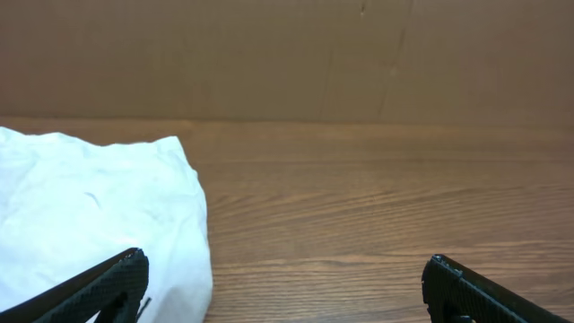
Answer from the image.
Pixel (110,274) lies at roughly 8 centimetres from the camera.
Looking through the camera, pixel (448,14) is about 58 centimetres away.
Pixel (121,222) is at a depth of 28 centimetres.
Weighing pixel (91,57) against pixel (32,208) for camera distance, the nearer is pixel (32,208).
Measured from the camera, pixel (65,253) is 24 centimetres away.
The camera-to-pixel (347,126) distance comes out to 67 centimetres.
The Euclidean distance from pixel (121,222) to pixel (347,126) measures 51 centimetres.
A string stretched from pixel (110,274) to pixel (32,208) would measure 26 centimetres.
